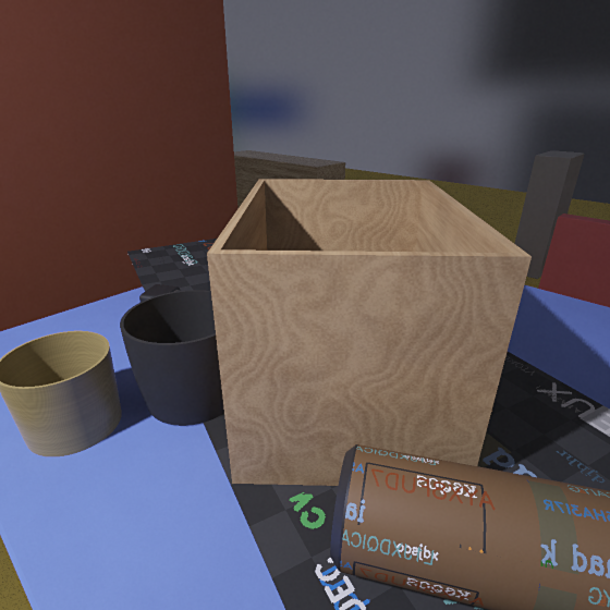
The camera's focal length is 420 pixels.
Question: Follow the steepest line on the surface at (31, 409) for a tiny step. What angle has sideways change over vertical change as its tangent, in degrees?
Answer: 3

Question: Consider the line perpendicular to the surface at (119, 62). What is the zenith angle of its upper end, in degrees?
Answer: 90

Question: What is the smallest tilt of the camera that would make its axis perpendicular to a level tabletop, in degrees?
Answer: 63

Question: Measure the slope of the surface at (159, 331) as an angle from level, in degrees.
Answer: 86

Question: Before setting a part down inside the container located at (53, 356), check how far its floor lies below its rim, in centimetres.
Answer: 5.1

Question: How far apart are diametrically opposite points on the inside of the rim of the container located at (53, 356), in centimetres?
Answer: 5.9

